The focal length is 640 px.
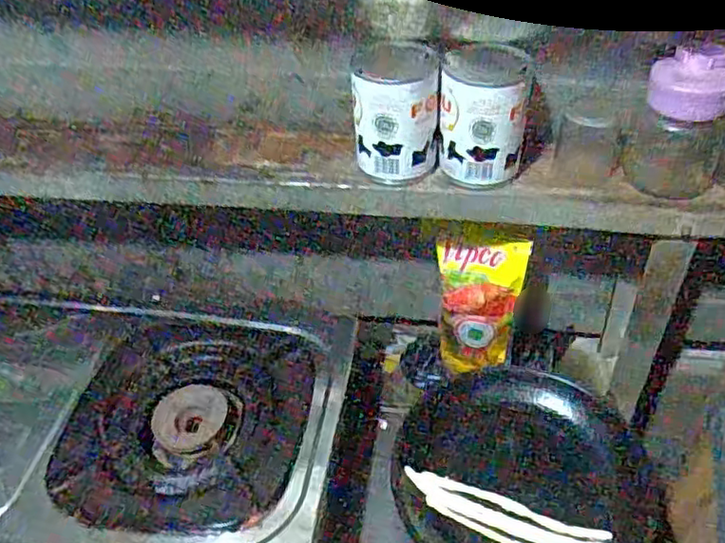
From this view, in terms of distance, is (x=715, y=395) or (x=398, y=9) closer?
(x=398, y=9)

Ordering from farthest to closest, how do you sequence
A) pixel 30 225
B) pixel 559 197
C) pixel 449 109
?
pixel 30 225
pixel 559 197
pixel 449 109

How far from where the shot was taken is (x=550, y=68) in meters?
0.534

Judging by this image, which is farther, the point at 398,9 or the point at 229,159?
the point at 229,159

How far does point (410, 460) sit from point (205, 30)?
0.461 metres

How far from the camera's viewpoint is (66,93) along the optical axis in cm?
64.7

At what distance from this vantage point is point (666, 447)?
2.019 ft

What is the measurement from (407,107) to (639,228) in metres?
0.234

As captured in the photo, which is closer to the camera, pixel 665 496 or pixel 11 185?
pixel 665 496

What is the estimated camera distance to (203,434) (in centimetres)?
59.9

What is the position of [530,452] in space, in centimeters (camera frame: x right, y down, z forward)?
(17.5, 18.8, 65.4)

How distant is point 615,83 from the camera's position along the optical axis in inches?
20.54

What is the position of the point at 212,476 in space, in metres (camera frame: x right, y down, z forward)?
(-0.133, 0.182, 0.572)

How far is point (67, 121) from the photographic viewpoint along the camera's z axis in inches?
26.01

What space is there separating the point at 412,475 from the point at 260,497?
0.165 metres

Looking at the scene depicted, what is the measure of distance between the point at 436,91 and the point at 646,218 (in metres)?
0.216

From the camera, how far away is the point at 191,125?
638mm

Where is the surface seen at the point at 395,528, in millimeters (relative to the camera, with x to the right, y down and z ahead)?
(32, 243, 601)

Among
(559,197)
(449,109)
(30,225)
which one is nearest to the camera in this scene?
(449,109)

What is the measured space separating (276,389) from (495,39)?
1.246 ft

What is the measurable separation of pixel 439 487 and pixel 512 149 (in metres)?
0.341

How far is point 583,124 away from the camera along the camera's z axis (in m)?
0.543

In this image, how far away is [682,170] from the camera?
52.6 cm
